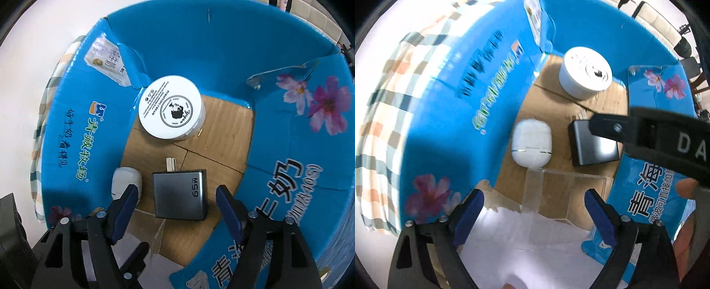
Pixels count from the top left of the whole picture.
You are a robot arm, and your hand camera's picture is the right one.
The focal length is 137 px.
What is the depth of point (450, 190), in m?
0.098
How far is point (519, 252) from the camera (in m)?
0.110
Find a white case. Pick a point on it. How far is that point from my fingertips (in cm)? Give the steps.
Where the fingertips would meet: at (532, 187), depth ≈ 13.1 cm
White case: at (531, 145), depth ≈ 14.0 cm
Forward = object depth − fingertip depth = 14.0 − 13.1 = 0.9 cm
Right of the fingertips ≈ -0.1 cm
Down from the fingertips ≈ -4.0 cm
Straight-line distance = √(forward² + right² + down²) = √(0.9² + (-0.1)² + (-4.0)²) = 4.1 cm
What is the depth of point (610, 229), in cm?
6.2
